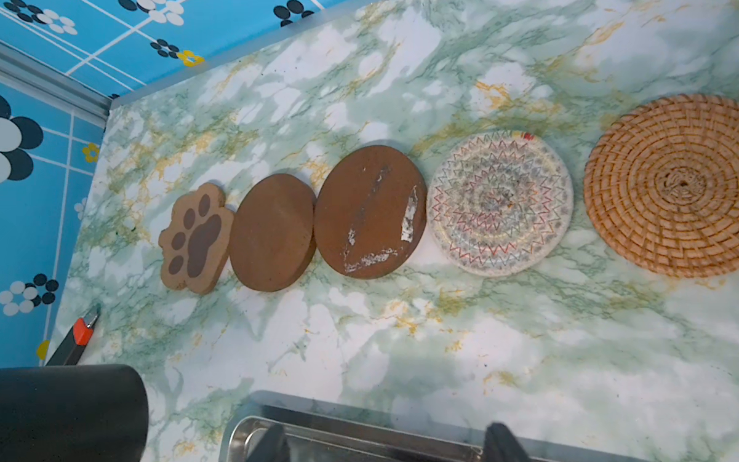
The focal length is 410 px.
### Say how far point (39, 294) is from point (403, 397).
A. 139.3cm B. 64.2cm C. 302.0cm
B. 64.2cm

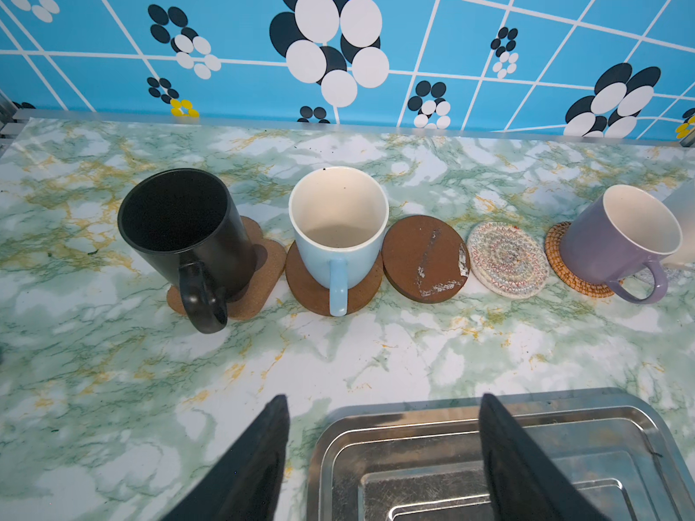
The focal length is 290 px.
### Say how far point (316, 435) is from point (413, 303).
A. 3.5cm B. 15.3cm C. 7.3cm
B. 15.3cm

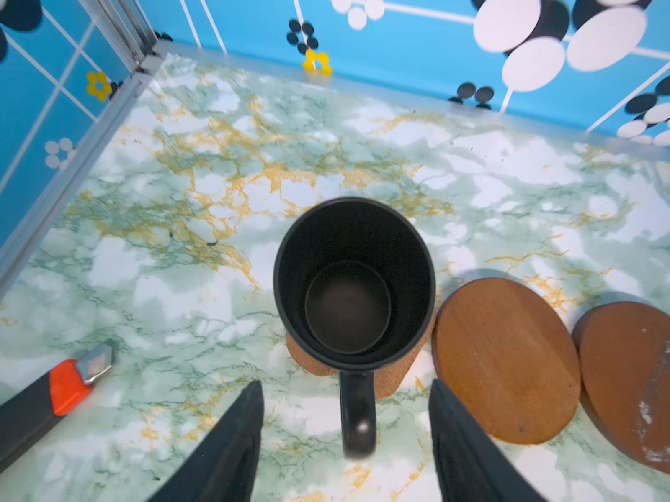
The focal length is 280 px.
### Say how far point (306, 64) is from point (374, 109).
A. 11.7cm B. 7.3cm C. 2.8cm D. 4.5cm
A. 11.7cm

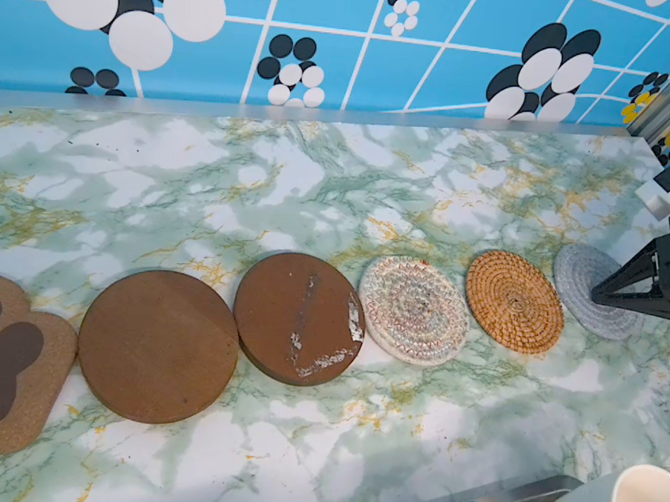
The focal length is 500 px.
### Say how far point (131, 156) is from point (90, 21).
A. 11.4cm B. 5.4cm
A. 11.4cm

